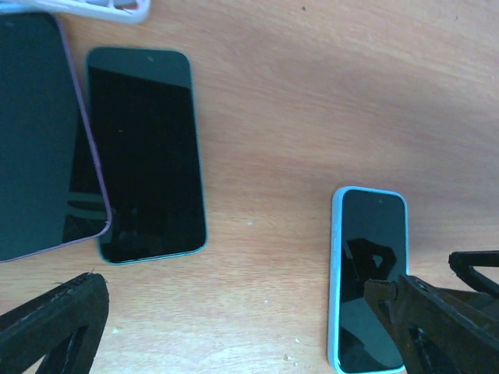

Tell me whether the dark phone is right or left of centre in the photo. Left.
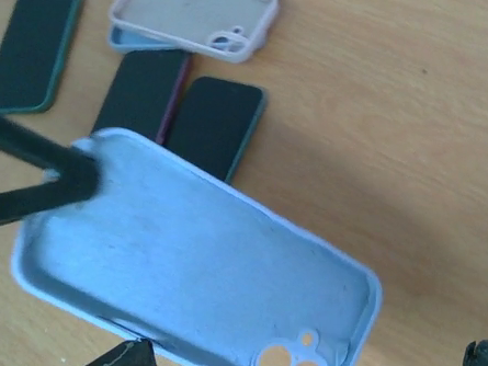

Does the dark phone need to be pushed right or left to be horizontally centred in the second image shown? Right.
